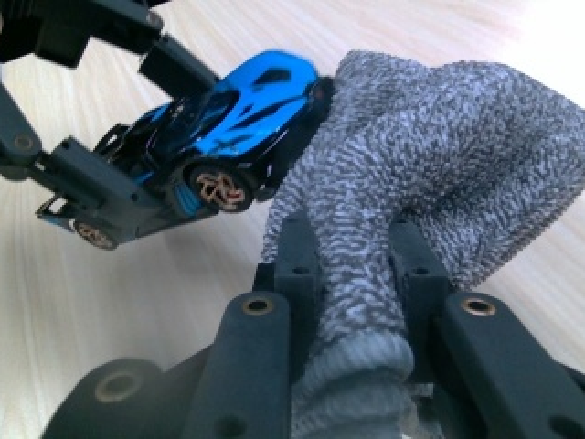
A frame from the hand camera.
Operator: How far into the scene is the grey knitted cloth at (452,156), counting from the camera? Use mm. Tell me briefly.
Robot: Depth: 100 millimetres.
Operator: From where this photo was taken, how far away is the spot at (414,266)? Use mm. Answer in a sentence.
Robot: Its depth is about 80 millimetres.
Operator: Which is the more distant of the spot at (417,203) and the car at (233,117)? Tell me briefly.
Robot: The car at (233,117).
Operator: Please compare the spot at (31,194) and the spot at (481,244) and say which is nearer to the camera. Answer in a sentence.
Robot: The spot at (481,244) is closer to the camera.
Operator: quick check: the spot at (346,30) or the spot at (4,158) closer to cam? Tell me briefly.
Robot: The spot at (4,158), I think.
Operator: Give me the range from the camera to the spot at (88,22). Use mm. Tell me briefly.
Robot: Maybe 165 millimetres.
